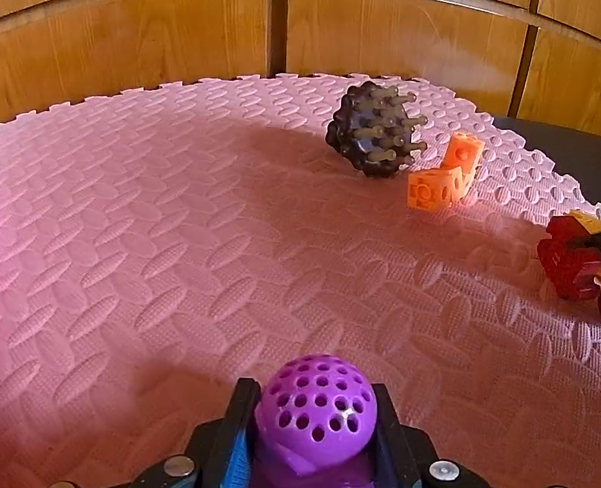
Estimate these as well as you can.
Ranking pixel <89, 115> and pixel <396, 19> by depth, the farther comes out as pixel <396, 19>.
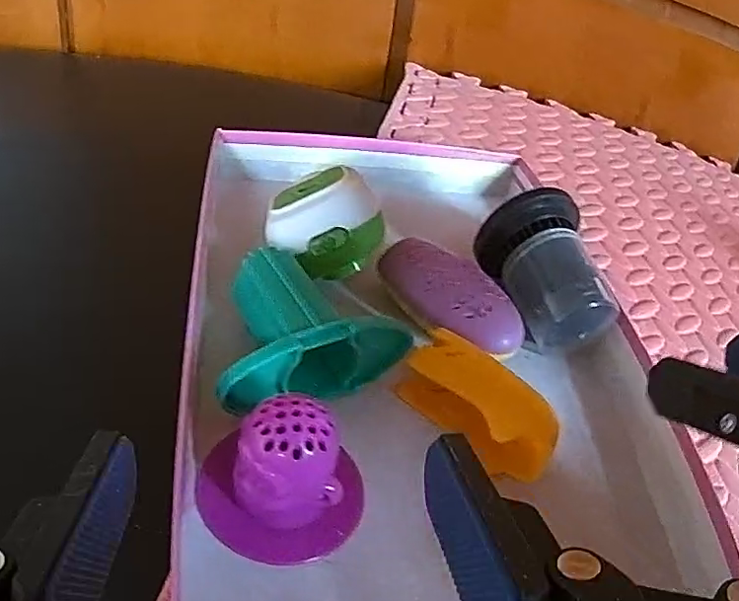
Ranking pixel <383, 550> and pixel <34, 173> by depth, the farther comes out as pixel <34, 173>.
